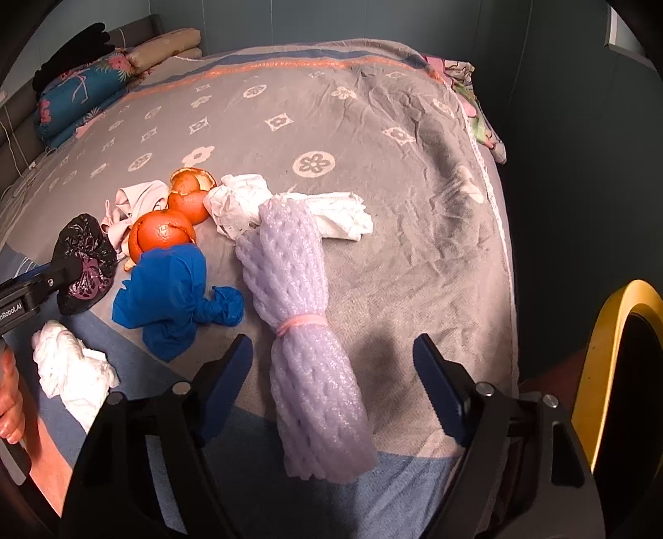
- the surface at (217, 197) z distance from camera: 19 cm.
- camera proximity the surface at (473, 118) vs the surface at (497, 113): The surface at (473, 118).
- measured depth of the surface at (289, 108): 31 cm.
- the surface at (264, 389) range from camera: 13 cm.
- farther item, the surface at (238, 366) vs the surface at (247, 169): The surface at (247, 169).
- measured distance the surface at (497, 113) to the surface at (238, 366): 164 cm.
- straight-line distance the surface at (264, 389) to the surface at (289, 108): 36 cm.
